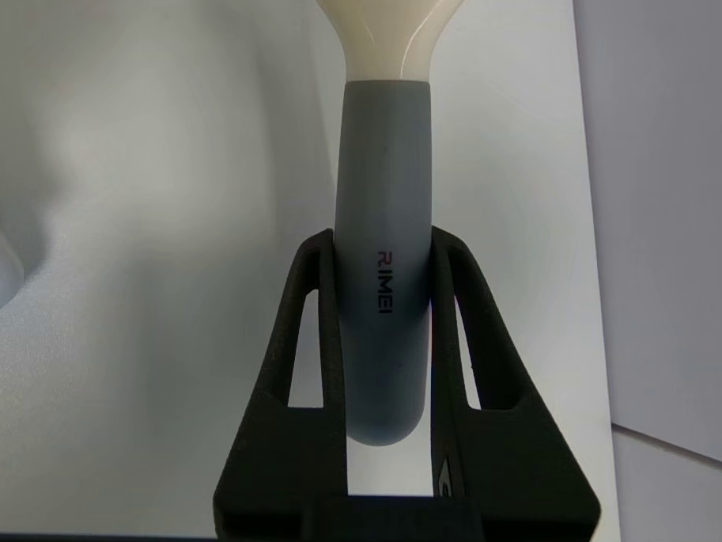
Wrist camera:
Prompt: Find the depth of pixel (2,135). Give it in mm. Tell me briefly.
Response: Approximately 125 mm.

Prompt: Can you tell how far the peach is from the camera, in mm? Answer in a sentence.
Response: I can't tell, because I don't see any peach.

